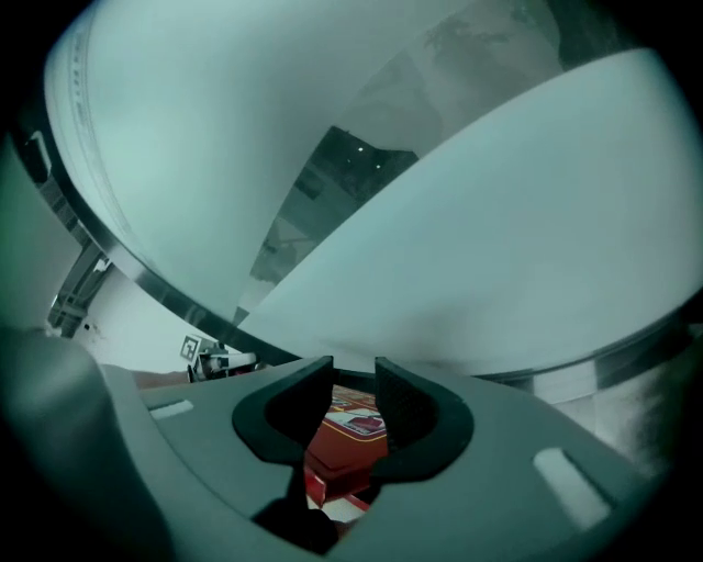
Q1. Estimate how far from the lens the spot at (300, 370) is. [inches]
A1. 3.1 inches, roughly.

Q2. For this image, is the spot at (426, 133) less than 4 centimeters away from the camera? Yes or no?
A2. no

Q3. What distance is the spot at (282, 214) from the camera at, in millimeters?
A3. Looks like 141 millimeters.

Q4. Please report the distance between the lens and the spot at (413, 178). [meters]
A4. Approximately 0.090 meters.

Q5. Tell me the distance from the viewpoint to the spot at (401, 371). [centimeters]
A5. It's roughly 7.9 centimeters from the lens.

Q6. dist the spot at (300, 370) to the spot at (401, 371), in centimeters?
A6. Looks like 5.3 centimeters.

